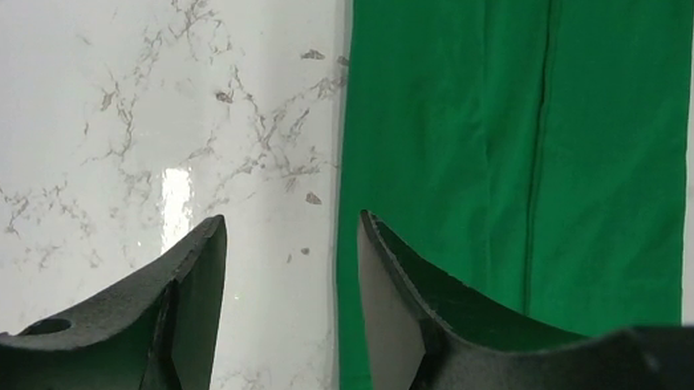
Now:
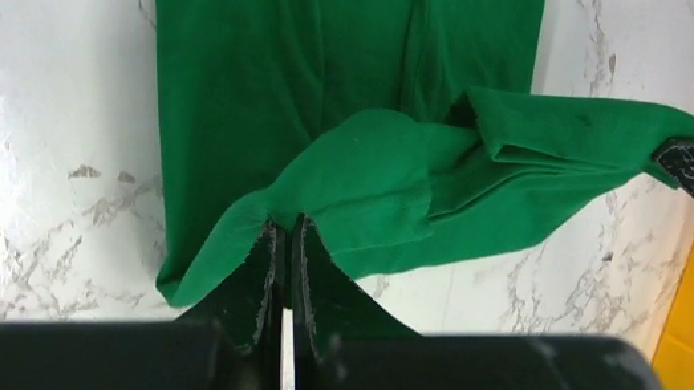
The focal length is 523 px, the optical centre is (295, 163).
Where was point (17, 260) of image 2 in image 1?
[262, 123]
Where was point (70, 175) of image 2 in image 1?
[302, 57]
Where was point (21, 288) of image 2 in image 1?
[263, 148]
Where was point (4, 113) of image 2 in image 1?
[260, 8]
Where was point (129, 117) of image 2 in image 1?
[346, 13]
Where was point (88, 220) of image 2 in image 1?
[314, 95]
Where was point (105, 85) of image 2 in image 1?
out of view
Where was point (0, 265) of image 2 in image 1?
[250, 126]
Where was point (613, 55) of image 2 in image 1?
out of view
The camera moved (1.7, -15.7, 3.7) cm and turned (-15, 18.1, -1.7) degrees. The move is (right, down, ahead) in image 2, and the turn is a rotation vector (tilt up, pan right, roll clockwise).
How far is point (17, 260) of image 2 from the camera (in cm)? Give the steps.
Same point in image 1: (262, 123)
Lens distortion: small
Corrected for the turn = (262, 123) rotated by (15, -18.1, 1.7) degrees = (82, -35)
Shift in y = -35 - 260 = -295 px
Pixels from centre = -35 - 163 = -198 px
Depth = (focal length * move down - pixels from centre * move ahead) / shift = (523 * (-15.7) - (-198) * 3.7) / (-295) = (-8211.1 - (-732.6)) / (-295) = -7478.5 / (-295) = 25.4 cm
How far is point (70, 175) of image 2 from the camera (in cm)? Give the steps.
Same point in image 1: (302, 57)
Lens distortion: small
Corrected for the turn = (302, 57) rotated by (15, -18.1, 1.7) degrees = (129, -110)
Shift in y = -110 - 175 = -285 px
Pixels from centre = -110 - 163 = -273 px
Depth = (focal length * move down - pixels from centre * move ahead) / shift = (523 * (-15.7) - (-273) * 3.7) / (-285) = (-8211.1 - (-1010.1)) / (-285) = -7201 / (-285) = 25.3 cm
